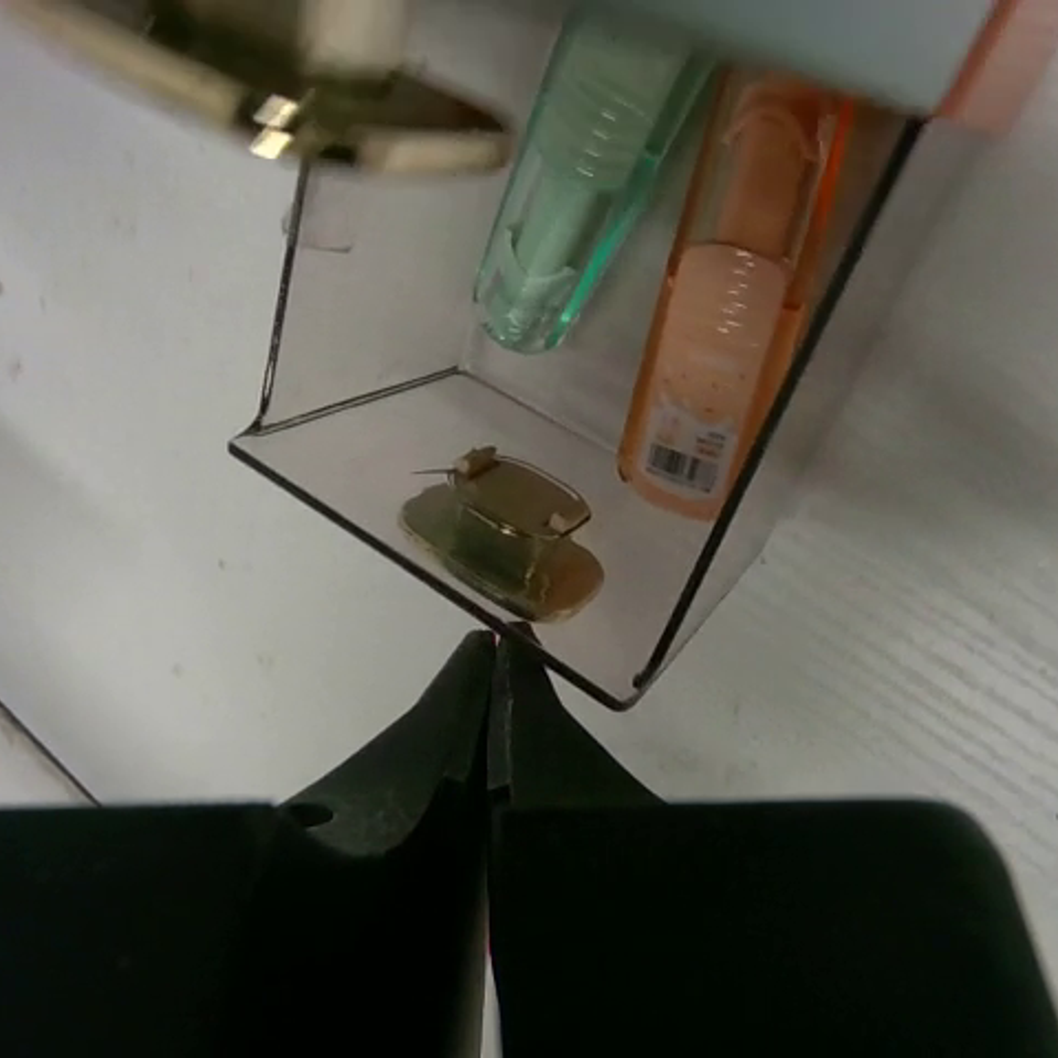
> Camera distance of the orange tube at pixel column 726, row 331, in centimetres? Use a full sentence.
The orange tube at pixel column 726, row 331 lies at roughly 14.9cm from the camera.
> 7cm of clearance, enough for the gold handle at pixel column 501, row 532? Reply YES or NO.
YES
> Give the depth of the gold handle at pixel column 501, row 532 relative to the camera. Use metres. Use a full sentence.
Along the camera's viewing axis, the gold handle at pixel column 501, row 532 is 0.154m out.
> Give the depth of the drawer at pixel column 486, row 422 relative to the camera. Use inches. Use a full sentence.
The estimated depth of the drawer at pixel column 486, row 422 from the camera is 7.6in.
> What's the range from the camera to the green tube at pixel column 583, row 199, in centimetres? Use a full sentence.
From the viewpoint of this photo, the green tube at pixel column 583, row 199 is 16.0cm away.
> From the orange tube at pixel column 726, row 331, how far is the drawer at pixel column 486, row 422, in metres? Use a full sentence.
The distance of the orange tube at pixel column 726, row 331 from the drawer at pixel column 486, row 422 is about 0.062m.
